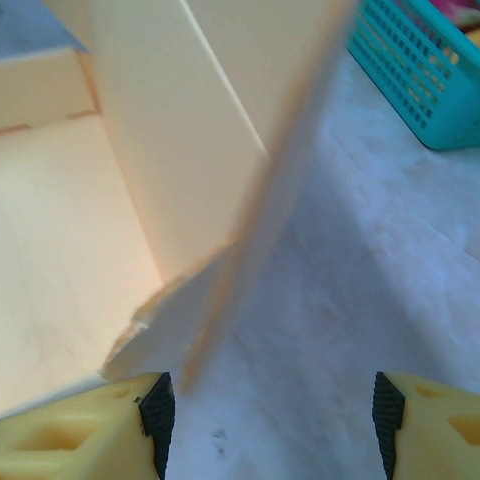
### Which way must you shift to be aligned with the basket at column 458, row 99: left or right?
right

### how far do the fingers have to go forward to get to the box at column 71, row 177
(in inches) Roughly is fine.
7 inches

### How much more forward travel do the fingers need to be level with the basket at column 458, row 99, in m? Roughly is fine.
0.27 metres

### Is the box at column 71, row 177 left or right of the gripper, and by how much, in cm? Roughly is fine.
left: 13 centimetres

